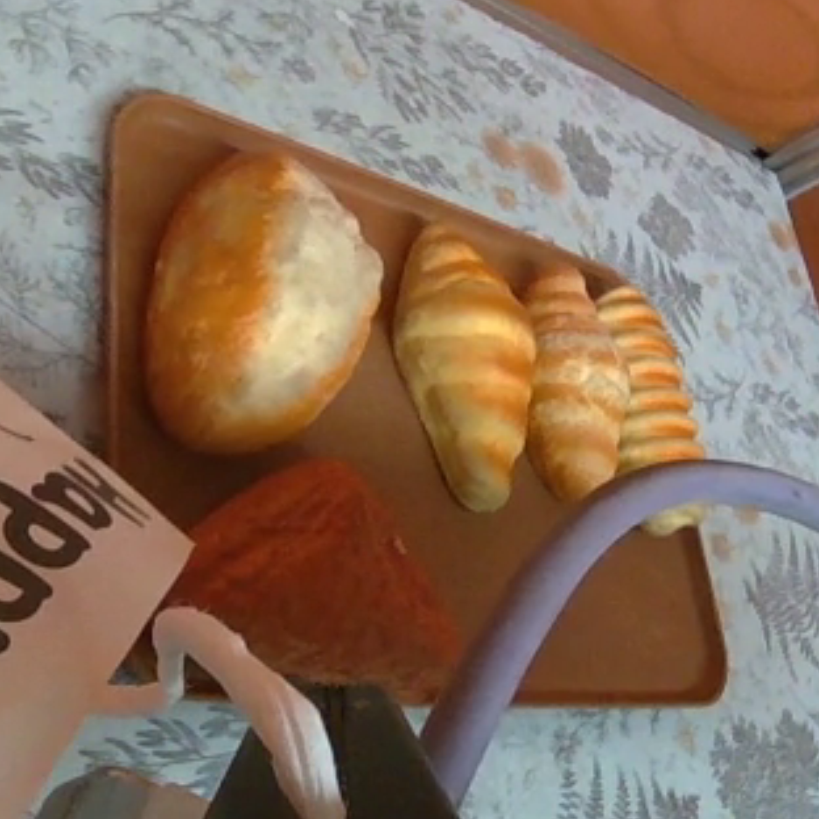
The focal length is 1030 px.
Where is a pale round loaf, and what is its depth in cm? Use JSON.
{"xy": [266, 274], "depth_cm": 39.7}
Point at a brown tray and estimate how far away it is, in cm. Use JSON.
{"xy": [633, 641], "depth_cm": 54.2}
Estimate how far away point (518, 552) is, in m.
0.511
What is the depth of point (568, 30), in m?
0.797
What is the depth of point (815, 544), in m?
0.708
